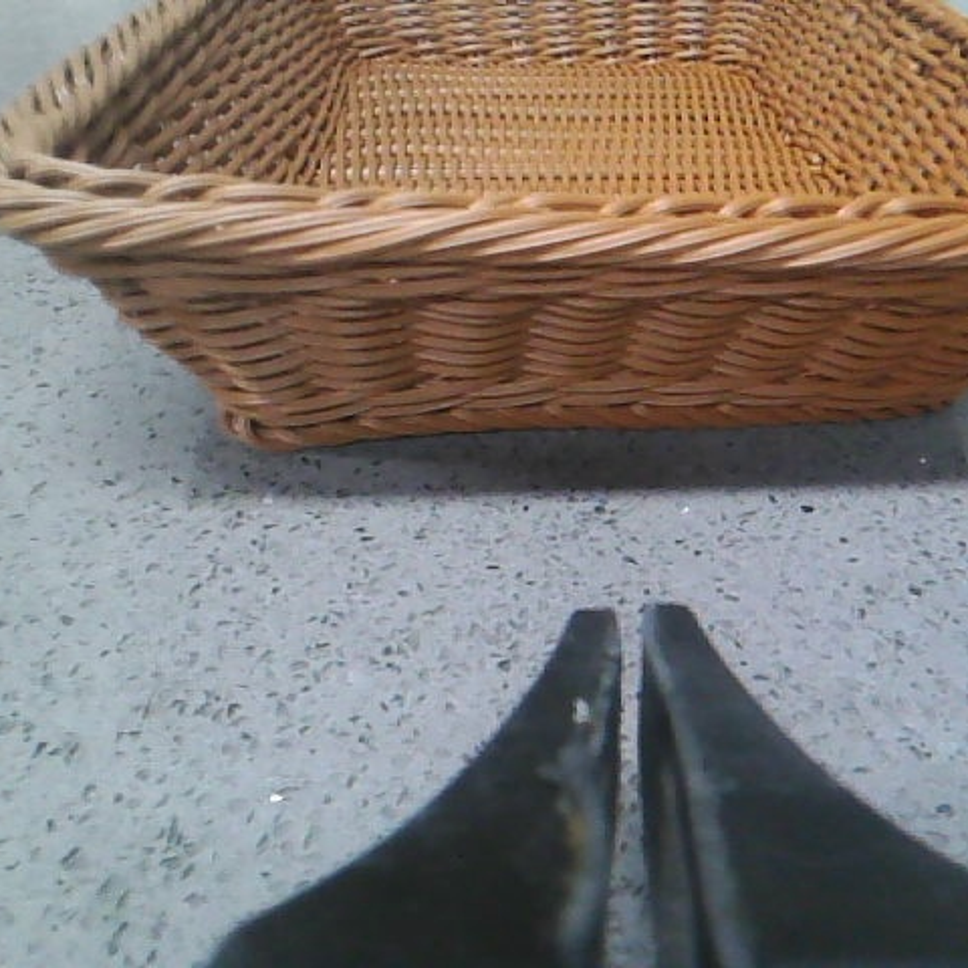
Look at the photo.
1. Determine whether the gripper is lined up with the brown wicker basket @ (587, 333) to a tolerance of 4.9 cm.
Yep.
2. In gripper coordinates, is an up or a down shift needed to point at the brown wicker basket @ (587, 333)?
up
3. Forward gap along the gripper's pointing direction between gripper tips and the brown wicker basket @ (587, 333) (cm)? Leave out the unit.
8.9
